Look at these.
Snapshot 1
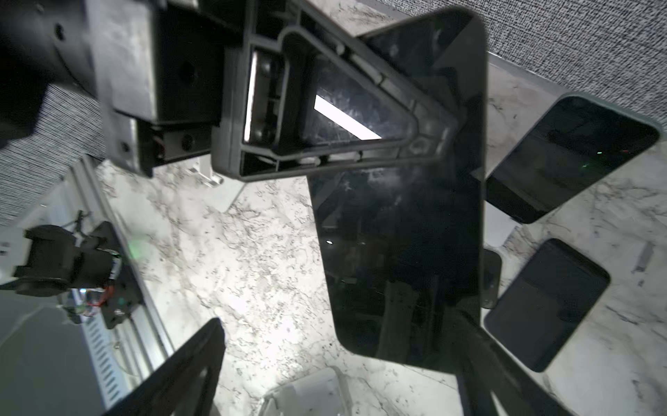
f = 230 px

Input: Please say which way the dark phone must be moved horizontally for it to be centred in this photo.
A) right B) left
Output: B
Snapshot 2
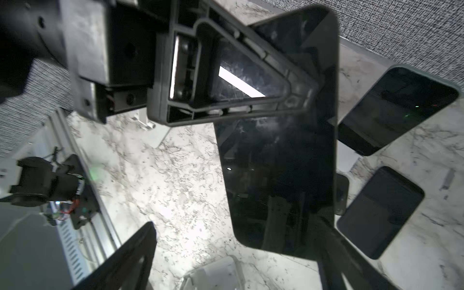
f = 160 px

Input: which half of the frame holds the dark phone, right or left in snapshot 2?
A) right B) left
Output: A
